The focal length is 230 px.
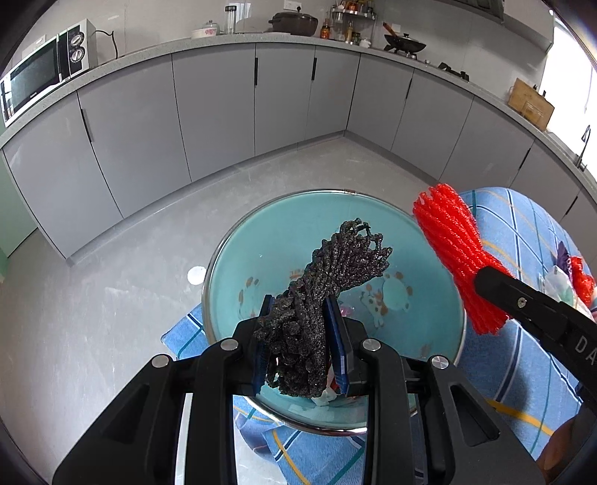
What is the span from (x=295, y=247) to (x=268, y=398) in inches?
7.25

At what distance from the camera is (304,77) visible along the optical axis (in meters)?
1.039

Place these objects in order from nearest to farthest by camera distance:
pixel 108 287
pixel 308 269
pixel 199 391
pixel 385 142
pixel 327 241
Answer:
pixel 199 391, pixel 308 269, pixel 327 241, pixel 108 287, pixel 385 142

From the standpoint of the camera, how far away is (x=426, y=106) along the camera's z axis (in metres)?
1.066

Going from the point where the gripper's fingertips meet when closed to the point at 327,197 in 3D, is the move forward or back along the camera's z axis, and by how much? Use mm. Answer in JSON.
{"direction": "forward", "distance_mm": 104}

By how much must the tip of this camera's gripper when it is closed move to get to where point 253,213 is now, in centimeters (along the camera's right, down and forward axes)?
(-4.0, -6.3, 7.1)

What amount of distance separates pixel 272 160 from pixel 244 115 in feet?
1.322

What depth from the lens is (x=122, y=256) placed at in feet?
2.717

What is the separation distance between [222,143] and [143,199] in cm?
47.2

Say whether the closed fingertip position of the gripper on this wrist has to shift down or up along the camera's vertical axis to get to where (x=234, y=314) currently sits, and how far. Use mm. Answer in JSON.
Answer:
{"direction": "down", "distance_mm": 30}

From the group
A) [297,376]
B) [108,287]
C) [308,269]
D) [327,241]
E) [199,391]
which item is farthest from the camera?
[108,287]

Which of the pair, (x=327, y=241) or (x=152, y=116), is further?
(x=152, y=116)

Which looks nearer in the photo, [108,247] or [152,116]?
[152,116]

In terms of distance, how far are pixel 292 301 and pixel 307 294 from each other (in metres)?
0.010

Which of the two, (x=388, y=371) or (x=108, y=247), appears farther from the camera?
(x=108, y=247)

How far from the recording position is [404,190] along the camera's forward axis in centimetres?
132.3

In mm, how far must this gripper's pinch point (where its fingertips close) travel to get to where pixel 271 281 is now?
164

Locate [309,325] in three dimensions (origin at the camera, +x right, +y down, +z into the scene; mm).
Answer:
(4, 33, 92)

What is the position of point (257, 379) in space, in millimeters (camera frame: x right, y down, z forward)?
(-14, 47, 70)

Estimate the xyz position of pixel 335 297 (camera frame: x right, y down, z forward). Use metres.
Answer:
(0.019, 0.027, 0.116)

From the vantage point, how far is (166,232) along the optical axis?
3.087ft

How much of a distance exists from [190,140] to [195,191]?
0.307 m

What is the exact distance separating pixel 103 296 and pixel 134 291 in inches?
6.87

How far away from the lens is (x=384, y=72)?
43.96 inches

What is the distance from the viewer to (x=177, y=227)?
965 millimetres

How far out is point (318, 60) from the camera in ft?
3.287

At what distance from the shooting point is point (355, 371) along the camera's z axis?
69mm
